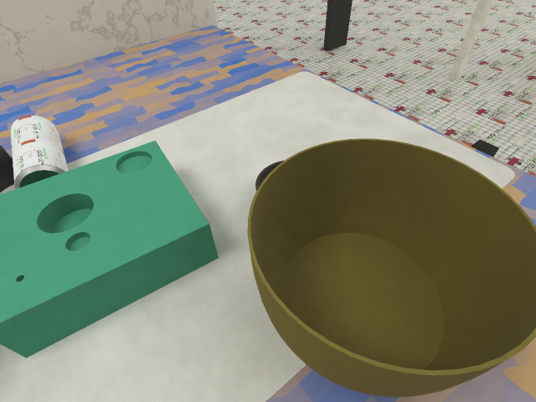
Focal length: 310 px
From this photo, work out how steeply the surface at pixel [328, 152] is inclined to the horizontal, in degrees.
90°
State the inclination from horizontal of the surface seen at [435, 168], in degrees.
89°
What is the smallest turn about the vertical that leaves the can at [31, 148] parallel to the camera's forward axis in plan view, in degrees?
30°
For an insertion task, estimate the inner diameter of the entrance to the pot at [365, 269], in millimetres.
171 mm
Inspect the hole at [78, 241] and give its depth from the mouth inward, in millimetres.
7 mm
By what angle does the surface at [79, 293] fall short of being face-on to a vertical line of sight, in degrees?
90°
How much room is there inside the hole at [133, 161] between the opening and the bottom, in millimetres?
7 mm
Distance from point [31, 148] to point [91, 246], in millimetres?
191 mm
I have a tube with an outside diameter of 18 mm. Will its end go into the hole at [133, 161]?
Yep
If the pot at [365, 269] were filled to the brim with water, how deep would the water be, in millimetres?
101 mm
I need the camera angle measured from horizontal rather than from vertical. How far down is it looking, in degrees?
46°
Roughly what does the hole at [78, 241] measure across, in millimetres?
20 mm
